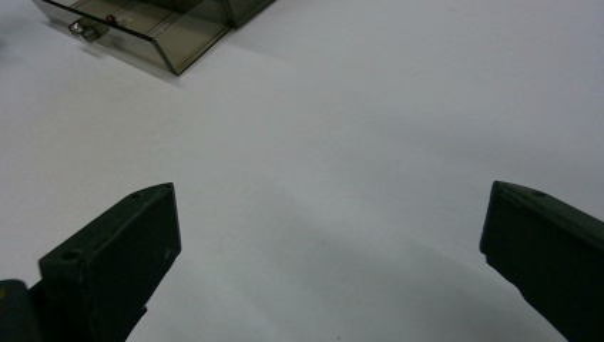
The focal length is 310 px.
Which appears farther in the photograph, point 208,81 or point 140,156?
point 208,81

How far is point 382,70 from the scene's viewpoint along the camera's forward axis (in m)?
0.19

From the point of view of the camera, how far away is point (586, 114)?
149mm

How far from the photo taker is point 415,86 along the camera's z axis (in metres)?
0.18

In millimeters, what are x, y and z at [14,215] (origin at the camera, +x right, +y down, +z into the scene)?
(-160, 25, 172)

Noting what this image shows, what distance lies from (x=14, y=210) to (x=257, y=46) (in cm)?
18.3

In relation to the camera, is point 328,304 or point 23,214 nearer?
point 328,304

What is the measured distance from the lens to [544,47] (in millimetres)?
182

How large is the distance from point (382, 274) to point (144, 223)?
0.292 ft

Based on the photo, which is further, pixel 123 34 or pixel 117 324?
pixel 123 34

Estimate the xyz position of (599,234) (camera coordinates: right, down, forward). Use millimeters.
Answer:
(59, 13, 61)

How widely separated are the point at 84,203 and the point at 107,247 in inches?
5.33

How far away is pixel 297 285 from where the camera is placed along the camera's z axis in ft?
0.41

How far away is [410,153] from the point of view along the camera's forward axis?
0.502 ft

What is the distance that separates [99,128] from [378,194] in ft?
0.61

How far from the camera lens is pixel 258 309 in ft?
0.40

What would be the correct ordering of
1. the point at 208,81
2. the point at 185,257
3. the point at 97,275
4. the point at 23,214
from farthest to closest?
the point at 208,81 → the point at 23,214 → the point at 185,257 → the point at 97,275

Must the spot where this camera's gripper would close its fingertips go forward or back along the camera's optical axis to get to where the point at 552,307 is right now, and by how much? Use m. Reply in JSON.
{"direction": "back", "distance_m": 0.043}

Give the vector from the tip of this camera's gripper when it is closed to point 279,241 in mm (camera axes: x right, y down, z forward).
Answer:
(-18, 25, 24)

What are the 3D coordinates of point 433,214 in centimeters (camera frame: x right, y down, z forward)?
(5.7, 1.9, 13.2)

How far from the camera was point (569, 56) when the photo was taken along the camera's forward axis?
174 millimetres

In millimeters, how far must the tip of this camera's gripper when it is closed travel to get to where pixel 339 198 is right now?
34

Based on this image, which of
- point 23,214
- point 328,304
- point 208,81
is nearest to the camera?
point 328,304

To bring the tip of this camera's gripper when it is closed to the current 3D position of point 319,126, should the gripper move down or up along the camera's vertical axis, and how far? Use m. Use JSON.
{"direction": "up", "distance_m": 0.032}

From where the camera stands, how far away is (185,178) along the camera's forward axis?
0.548ft

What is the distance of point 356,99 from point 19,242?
0.648ft

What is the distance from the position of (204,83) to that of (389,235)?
162mm
